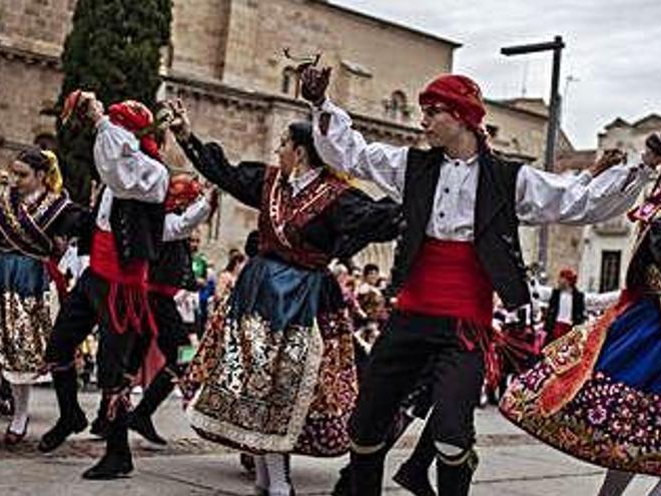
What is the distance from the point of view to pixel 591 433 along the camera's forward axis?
4915 mm

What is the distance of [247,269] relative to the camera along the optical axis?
5.77 meters

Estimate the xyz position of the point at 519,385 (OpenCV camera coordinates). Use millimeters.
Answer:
(804, 584, 5176)

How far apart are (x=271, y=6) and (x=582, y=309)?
1961 centimetres

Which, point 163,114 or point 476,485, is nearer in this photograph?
point 163,114

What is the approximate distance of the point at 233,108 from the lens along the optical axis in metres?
29.3

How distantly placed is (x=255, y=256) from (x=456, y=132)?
1489 mm

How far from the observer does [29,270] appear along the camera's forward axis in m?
6.91

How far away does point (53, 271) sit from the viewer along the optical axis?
23.4 ft

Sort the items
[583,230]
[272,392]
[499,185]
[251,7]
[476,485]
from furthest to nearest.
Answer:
[583,230]
[251,7]
[476,485]
[272,392]
[499,185]

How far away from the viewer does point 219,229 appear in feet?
94.3

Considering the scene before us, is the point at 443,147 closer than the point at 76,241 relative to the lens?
Yes

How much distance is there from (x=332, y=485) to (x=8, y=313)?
206 cm

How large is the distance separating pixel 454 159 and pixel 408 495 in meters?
2.13

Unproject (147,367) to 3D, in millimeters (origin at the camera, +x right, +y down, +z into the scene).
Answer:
(-1275, 831, 8476)

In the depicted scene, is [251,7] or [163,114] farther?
[251,7]

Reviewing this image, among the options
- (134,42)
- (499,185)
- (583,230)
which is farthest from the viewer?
(583,230)

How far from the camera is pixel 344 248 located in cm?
562

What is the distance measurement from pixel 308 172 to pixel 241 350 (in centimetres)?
89

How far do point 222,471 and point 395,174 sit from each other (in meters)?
2.36

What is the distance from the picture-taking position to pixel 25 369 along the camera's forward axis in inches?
265

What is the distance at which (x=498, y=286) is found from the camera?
4.54 metres

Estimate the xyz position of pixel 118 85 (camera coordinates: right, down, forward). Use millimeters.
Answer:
(-3984, -3051, 22856)
